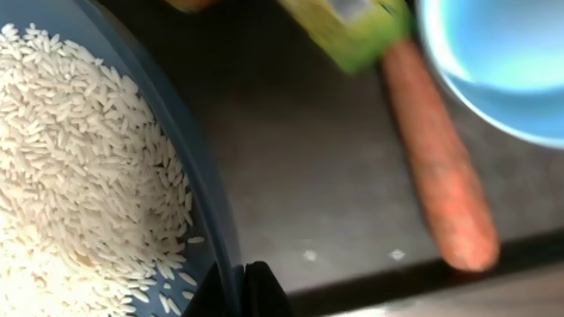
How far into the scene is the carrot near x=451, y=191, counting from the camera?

18.2 cm from the camera.

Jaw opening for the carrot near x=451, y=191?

Maybe 2.5 cm.

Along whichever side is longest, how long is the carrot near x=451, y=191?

That's around 11.6 cm.

